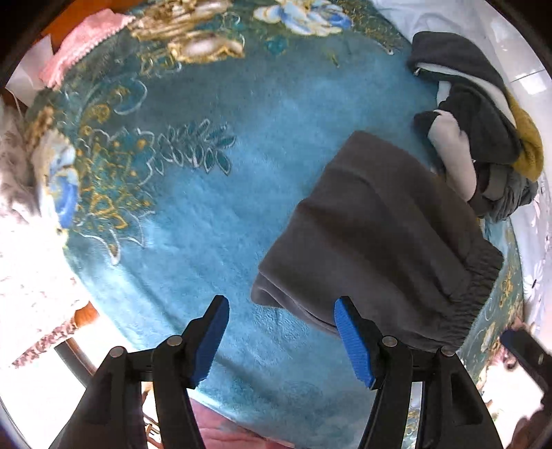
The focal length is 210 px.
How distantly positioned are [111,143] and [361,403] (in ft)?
1.83

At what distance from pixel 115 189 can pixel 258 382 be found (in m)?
0.31

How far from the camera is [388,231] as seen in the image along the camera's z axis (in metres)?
0.17

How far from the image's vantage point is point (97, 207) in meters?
0.20

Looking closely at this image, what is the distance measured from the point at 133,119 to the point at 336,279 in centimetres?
31.1

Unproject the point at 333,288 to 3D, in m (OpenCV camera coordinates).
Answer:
(0.044, 0.041, 0.161)

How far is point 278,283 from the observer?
166mm

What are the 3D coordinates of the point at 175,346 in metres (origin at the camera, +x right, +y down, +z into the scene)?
(-0.049, 0.052, 0.083)

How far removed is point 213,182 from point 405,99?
33.8 centimetres

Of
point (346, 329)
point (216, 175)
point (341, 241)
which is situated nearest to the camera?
point (346, 329)

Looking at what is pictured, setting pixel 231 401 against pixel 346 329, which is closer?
pixel 346 329

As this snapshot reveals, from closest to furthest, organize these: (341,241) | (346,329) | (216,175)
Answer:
(346,329) < (341,241) < (216,175)

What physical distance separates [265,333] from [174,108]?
0.30 metres

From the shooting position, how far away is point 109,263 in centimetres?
19.9

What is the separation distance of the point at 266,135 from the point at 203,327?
216 mm

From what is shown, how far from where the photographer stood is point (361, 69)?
246 mm

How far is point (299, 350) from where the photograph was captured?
0.24 metres

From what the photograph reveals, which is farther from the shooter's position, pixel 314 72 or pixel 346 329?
pixel 314 72

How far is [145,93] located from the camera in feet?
0.66

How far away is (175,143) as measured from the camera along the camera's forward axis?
0.21m

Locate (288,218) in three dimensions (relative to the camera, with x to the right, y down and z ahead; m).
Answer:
(0.012, -0.022, 0.233)

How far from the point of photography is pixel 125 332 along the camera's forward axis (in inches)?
7.95

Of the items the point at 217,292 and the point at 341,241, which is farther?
the point at 217,292
